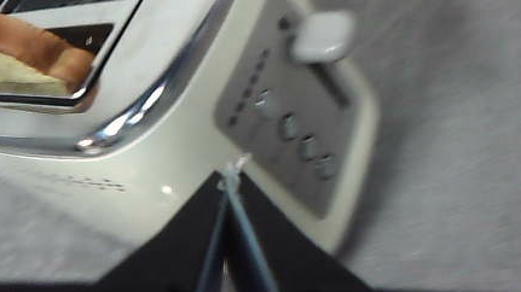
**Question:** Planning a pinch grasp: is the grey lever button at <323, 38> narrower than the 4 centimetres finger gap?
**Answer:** yes

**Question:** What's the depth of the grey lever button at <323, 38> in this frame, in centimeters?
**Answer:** 25.6 centimetres

